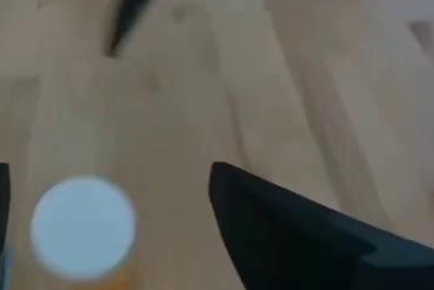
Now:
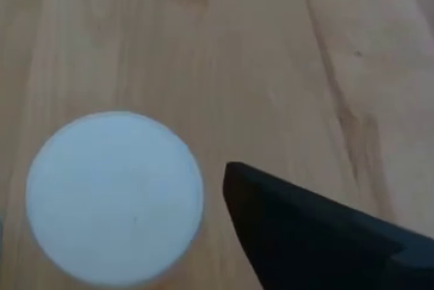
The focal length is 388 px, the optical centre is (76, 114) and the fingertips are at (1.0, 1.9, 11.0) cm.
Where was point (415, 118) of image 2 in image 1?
[295, 174]
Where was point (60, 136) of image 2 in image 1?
[49, 194]
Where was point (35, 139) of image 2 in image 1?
[34, 193]
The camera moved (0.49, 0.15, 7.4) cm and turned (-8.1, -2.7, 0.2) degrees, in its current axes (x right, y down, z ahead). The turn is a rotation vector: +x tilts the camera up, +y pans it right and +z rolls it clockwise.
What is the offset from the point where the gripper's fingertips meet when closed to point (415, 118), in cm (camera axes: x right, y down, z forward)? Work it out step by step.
In image 1: (295, 174)
Lens distortion: small
With the camera's turn undone = (295, 174) rotated by (8.1, 2.7, -0.2) degrees = (317, 119)
Disparity in x = 317 - 415 = -98 px
Pixels from centre = 317 - 76 = 241 px
Depth = (focal length * move right - pixels from centre * move ahead) / disparity = (388 * 0.49 - 241 * 7.4) / (-98) = (190.12 - 1783.4) / (-98) = -1593.28 / (-98) = 16.3 cm
Right of the camera: about 14.5 cm
Down from the camera: about 0.2 cm
From the fingertips = (right, down, depth) - fingertips = (14.5, 0.2, 16.3) - (1.0, 1.9, 11.0) = (13.5, -1.7, 5.3) cm
If I closed now, would that point be between the fingertips? no
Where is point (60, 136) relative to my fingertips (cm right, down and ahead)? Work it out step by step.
In image 1: (49, 194)
Lens distortion: small
With the camera's turn undone = (49, 194) rotated by (8.1, 2.7, -0.2) degrees = (68, 138)
Disparity in x = 68 - 60 = 8 px, too small to triangulate
Estimated depth: about 10.7 cm
Right of the camera = (x - centre x) * depth / focal length = (60 - 76) * 10.7 / 388 = -0.4 cm
Down from the camera = (y - centre y) * depth / focal length = (136 - 114) * 10.7 / 388 = 0.6 cm
From the fingertips = (right, down, depth) - fingertips = (-0.4, 0.6, 10.7) - (1.0, 1.9, 11.0) = (-1.4, -1.3, -0.3) cm
If I closed now, would that point be between the fingertips? maybe
